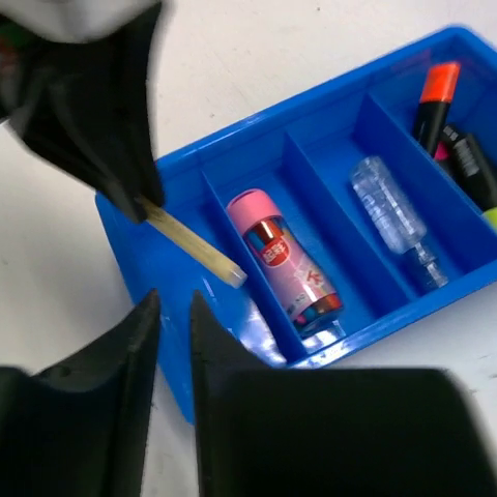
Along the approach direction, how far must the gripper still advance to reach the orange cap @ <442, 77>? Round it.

That'd be 26 centimetres.

